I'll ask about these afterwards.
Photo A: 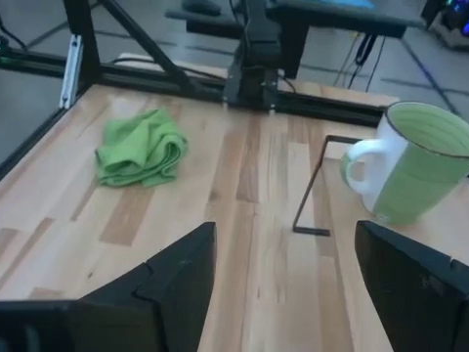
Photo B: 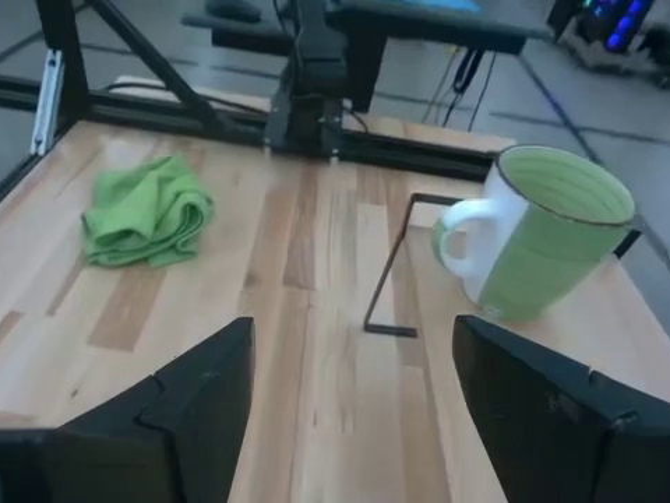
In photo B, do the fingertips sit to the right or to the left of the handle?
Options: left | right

left

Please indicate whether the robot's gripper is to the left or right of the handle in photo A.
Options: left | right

left

